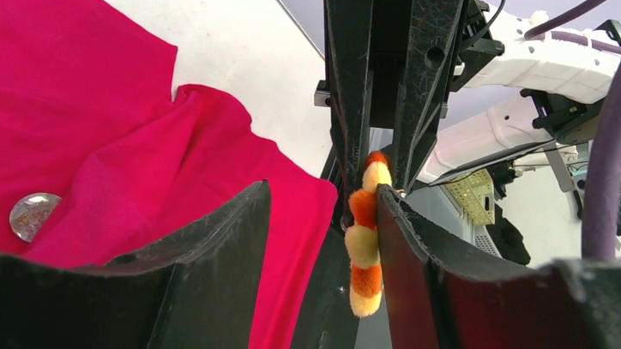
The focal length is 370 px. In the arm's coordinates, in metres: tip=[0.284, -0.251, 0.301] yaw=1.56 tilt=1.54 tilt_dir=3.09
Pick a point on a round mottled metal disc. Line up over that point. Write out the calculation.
Round mottled metal disc: pixel (33, 209)
Where the gripper would land: (62, 299)
Error right in the image ≈ -0.049 m
Error up in the image ≈ 0.061 m
Image right, in the arm's axes = (cos(yaw), sin(yaw)) = (cos(1.56), sin(1.56)) = (0.011, 1.000)
Image up, in the arm's axes = (-sin(yaw), cos(yaw)) = (-1.000, 0.011)
Move = error right · image right + error up · image up = -0.049 · (0.011, 1.000) + 0.061 · (-1.000, 0.011) = (-0.062, -0.048) m
Target = tip + move = (0.284, -0.251) + (-0.062, -0.048) = (0.222, -0.299) m
Length of the move = √((-0.062)² + (-0.048)²) = 0.078 m
Lined up before moving (within 0.02 m)? 0.078 ≥ 0.02, so no
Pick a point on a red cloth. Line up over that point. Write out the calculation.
Red cloth: pixel (86, 136)
Where the gripper would land: (62, 299)
Error right in the image ≈ -0.039 m (measured in the arm's xy plane; from this camera angle, the point appears right of the landing spot)
Error up in the image ≈ 0.143 m
Image right, in the arm's axes = (cos(yaw), sin(yaw)) = (cos(1.56), sin(1.56)) = (0.011, 1.000)
Image up, in the arm's axes = (-sin(yaw), cos(yaw)) = (-1.000, 0.011)
Move = error right · image right + error up · image up = -0.039 · (0.011, 1.000) + 0.143 · (-1.000, 0.011) = (-0.143, -0.037) m
Target = tip + move = (0.284, -0.251) + (-0.143, -0.037) = (0.141, -0.288) m
Length of the move = √((-0.143)² + (-0.037)²) = 0.148 m
Lined up before moving (within 0.02 m)? 0.148 ≥ 0.02, so no
